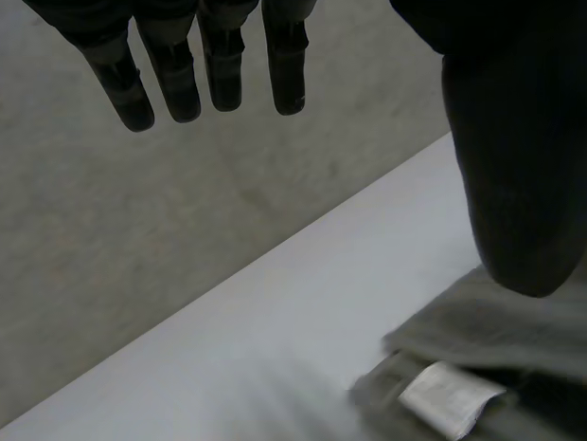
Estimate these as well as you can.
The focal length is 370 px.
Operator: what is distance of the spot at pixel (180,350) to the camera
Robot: 503 mm
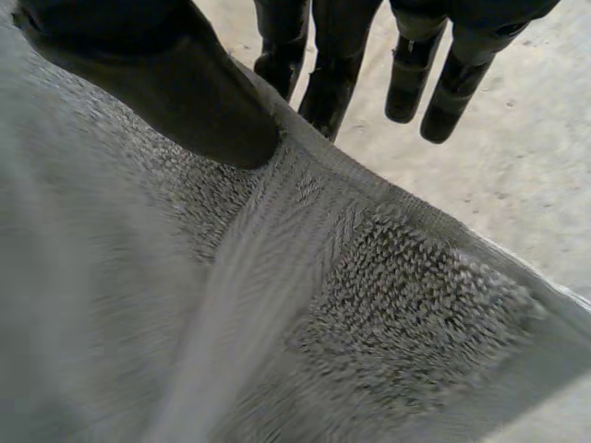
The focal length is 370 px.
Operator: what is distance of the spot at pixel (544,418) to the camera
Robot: 450 mm
